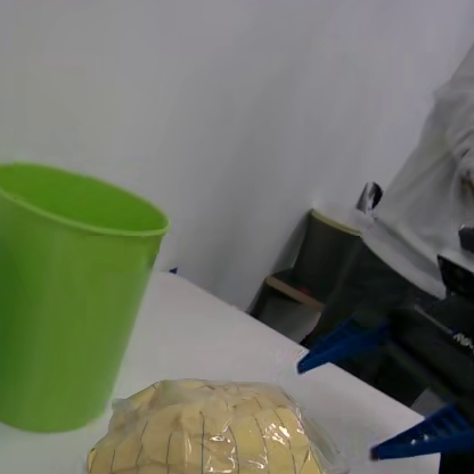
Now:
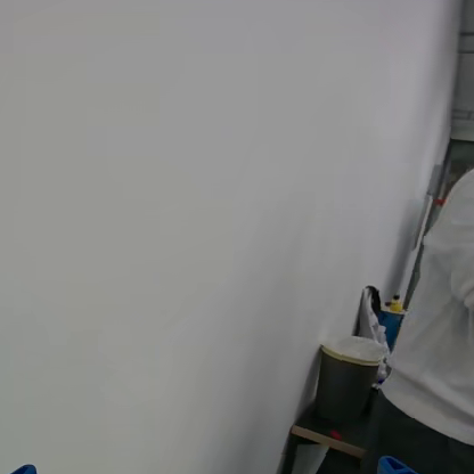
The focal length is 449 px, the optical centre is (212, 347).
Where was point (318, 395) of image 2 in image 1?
[298, 258]
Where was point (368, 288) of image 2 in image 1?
[373, 184]
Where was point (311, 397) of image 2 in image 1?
[292, 260]
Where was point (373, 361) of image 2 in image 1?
[356, 231]
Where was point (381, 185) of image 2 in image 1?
[411, 63]
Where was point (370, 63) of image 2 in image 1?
out of view
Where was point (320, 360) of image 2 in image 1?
[307, 225]
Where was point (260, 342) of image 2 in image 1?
[252, 149]
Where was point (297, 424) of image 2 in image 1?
[272, 276]
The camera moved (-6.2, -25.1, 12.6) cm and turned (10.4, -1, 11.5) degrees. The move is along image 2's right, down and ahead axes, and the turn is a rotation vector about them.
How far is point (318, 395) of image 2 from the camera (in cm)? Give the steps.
Match in image 1: (298, 258)
Lens distortion: small
Without the rotation = (298, 258) rotated by (-10.4, 1, -11.5) degrees = (293, 324)
Shift in y = 324 - 395 = -71 px
Pixels from centre = 324 - 347 = -23 px
Depth = (focal length · move down - pixels from centre · move ahead) / shift = (449 · (-25.1) - (-23) · 12.6) / (-71) = (-11269.9 - (-289.8)) / (-71) = -10980.1 / (-71) = 154.6 cm
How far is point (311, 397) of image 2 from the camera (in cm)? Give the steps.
Match in image 1: (292, 260)
Lens distortion: small
Without the rotation = (292, 260) rotated by (-10.4, 1, -11.5) degrees = (288, 327)
Shift in y = 327 - 397 = -70 px
Pixels from centre = 327 - 347 = -20 px
Depth = (focal length · move down - pixels from centre · move ahead) / shift = (449 · (-25.1) - (-20) · 12.6) / (-70) = (-11269.9 - (-252)) / (-70) = -11017.9 / (-70) = 157.4 cm
